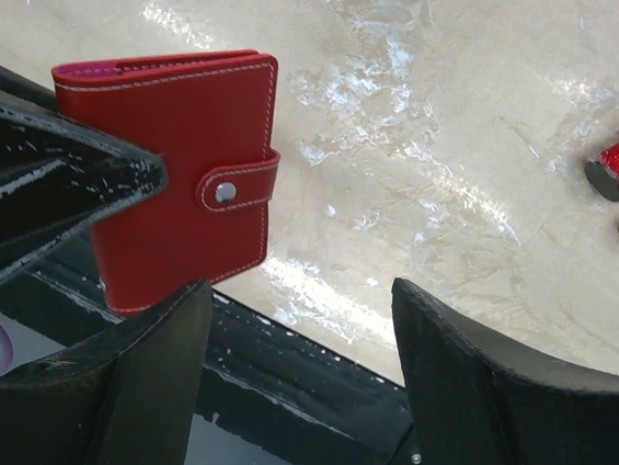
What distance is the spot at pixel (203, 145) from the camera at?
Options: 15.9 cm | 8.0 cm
15.9 cm
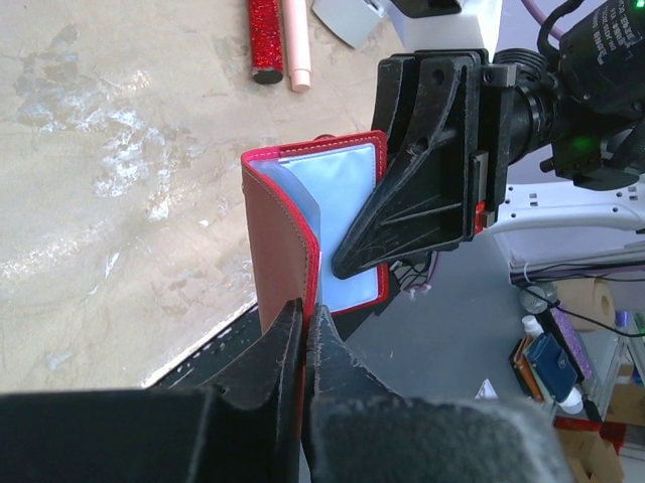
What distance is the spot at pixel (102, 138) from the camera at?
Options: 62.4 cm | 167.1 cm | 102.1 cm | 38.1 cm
38.1 cm
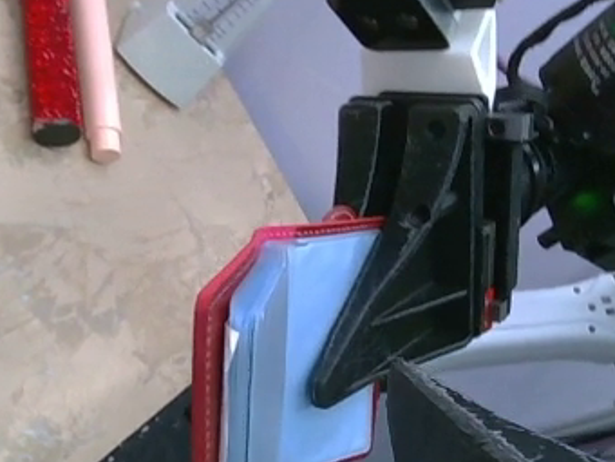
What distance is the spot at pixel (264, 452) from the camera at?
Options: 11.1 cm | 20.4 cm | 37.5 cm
20.4 cm
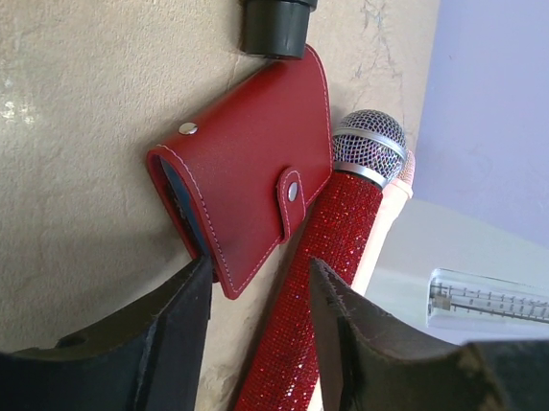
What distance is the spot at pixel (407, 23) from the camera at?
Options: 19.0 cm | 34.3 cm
34.3 cm
